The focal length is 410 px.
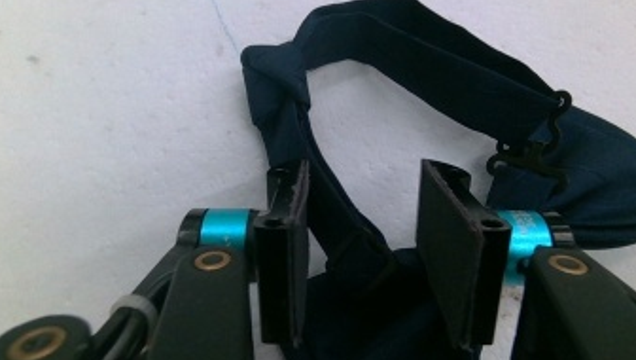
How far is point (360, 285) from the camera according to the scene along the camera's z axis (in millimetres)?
90

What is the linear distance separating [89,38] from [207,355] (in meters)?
0.13

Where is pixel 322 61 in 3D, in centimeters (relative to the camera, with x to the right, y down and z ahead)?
(0.2, -3.9, 13.6)

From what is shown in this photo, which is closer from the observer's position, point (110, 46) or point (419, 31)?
point (419, 31)

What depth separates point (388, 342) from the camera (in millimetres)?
87

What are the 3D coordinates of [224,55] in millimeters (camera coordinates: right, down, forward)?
(-31, -42, 138)

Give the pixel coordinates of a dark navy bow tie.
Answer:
(464, 88)

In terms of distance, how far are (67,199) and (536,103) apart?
0.424 ft

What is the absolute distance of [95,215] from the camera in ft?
0.39

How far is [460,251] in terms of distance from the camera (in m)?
0.07

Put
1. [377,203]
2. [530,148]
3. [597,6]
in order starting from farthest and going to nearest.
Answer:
[597,6] > [377,203] > [530,148]

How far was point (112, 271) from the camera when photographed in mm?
115

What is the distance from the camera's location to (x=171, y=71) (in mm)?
135

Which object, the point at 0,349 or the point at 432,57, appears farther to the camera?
the point at 432,57

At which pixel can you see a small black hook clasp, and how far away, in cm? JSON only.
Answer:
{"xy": [529, 150], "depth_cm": 9.8}

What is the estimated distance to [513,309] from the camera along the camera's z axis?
0.10 m

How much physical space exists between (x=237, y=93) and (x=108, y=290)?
0.228ft

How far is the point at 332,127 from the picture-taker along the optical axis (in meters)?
0.13

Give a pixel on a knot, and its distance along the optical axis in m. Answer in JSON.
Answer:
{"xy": [273, 90], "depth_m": 0.107}

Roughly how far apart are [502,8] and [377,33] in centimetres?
5.8
